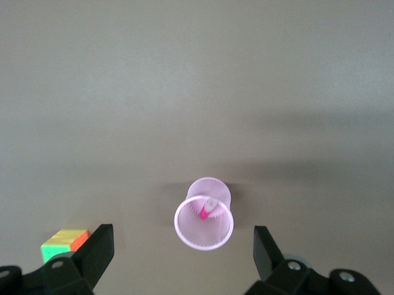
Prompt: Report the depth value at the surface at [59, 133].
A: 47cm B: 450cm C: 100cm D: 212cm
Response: A: 47cm

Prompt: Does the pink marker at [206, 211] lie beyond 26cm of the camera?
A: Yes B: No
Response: A: Yes

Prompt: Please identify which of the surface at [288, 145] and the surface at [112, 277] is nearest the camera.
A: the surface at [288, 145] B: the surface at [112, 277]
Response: A: the surface at [288, 145]

